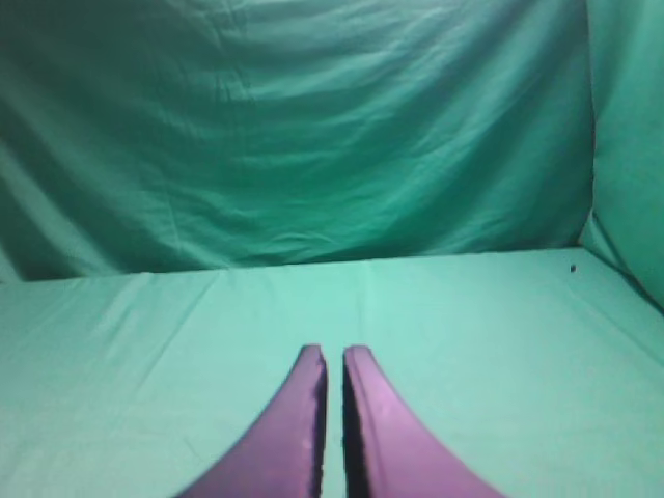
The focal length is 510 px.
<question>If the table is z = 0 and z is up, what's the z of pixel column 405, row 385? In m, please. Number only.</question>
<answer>0.000</answer>
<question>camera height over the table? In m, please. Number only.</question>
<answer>0.313</answer>
